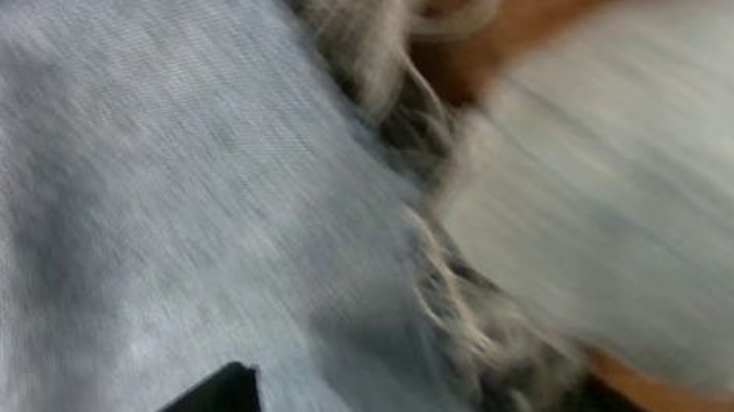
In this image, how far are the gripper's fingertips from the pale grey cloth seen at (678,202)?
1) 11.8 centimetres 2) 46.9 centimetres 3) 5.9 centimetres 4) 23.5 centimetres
3

